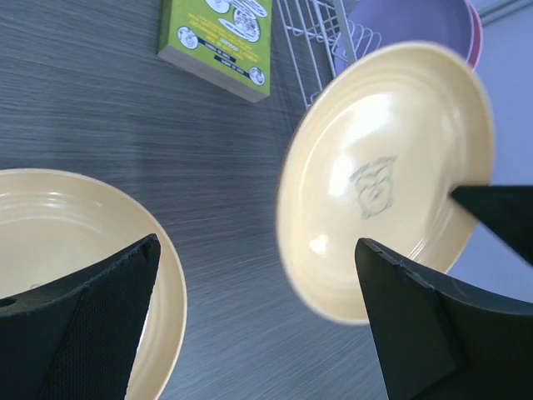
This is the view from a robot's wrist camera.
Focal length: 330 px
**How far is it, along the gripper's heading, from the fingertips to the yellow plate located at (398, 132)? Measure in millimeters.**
114 millimeters

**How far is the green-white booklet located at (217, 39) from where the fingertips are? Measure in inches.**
11 inches

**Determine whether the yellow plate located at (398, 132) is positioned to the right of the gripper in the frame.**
Yes

